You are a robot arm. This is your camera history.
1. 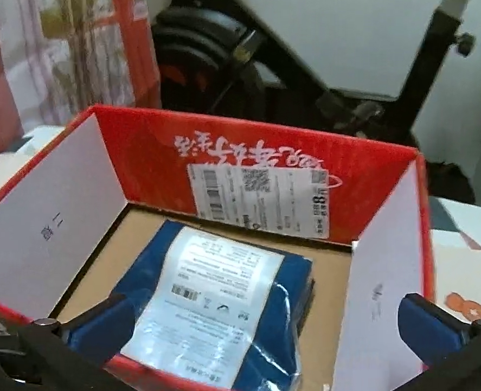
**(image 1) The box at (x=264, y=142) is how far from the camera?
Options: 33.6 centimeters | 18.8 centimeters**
33.6 centimeters

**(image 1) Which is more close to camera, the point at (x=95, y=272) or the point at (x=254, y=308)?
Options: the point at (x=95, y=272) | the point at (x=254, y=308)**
the point at (x=254, y=308)

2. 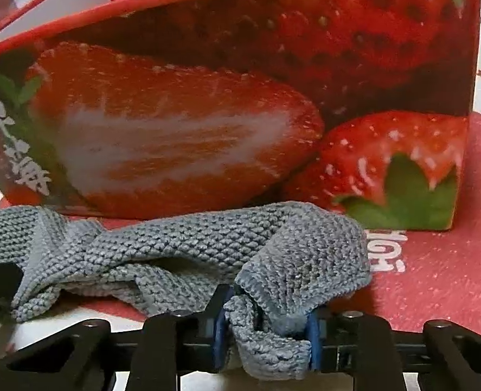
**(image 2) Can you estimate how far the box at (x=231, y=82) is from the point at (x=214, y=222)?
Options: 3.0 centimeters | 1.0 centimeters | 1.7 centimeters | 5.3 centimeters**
5.3 centimeters

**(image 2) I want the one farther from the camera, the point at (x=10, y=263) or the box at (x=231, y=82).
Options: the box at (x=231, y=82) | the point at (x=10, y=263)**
the point at (x=10, y=263)

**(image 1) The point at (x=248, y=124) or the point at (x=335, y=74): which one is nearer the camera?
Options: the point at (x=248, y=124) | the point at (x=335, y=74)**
the point at (x=248, y=124)

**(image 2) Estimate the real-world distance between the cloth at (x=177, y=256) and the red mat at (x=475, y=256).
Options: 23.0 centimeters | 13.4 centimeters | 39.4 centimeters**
13.4 centimeters

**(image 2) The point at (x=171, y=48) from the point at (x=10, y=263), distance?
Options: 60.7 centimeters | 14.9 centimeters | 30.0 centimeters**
14.9 centimeters

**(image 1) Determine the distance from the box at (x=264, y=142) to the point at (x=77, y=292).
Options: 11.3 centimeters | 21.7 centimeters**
21.7 centimeters

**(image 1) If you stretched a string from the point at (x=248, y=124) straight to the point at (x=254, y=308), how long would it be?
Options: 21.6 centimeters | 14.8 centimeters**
14.8 centimeters

